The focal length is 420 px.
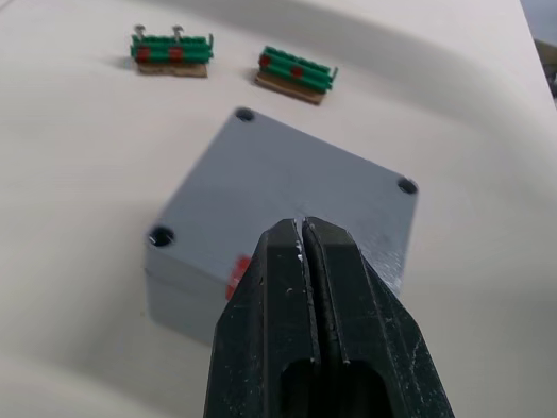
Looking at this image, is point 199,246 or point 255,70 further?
point 255,70

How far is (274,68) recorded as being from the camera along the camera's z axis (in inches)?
9.46

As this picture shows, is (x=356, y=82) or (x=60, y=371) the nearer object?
(x=60, y=371)

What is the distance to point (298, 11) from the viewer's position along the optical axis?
0.293 meters

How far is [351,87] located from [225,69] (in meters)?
0.078

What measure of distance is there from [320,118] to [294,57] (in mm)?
38

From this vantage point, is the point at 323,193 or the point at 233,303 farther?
the point at 323,193

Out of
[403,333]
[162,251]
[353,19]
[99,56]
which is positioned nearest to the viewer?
[403,333]

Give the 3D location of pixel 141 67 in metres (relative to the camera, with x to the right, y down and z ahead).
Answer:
(-0.076, -0.079, 0.226)

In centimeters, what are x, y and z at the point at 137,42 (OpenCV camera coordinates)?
(-7.7, -9.1, 22.2)

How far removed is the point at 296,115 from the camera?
23.6 cm

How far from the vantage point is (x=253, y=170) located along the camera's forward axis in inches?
5.45

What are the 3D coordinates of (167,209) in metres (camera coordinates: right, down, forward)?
(-0.033, 0.000, 0.121)

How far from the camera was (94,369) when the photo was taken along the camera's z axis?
0.130 m

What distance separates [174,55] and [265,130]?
0.360 feet

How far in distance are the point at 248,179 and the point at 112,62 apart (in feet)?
0.466

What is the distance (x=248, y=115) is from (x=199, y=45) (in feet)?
0.331

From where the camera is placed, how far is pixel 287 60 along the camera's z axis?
0.239 metres

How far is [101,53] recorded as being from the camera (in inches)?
8.97

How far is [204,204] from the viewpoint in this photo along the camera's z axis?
124 mm

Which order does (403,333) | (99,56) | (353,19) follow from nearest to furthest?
1. (403,333)
2. (99,56)
3. (353,19)

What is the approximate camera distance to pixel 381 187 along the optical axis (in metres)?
0.147

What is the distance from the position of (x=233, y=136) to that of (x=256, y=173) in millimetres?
18
